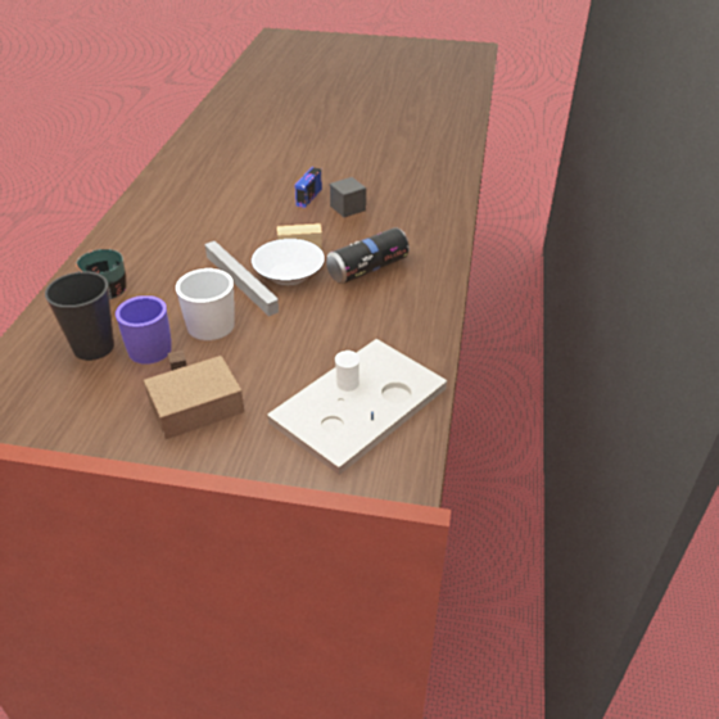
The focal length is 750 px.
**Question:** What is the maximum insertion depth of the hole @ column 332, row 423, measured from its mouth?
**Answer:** 0.7cm

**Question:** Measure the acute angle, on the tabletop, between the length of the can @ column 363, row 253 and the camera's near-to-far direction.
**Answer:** 54°

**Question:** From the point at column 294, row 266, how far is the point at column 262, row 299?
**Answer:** 12.6cm

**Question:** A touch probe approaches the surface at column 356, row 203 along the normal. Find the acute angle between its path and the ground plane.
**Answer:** 0°

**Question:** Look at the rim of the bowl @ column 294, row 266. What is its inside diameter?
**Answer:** 10.8cm

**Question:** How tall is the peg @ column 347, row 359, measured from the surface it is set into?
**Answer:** 4.3cm

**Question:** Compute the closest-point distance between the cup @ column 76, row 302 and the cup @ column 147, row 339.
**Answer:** 1.2cm

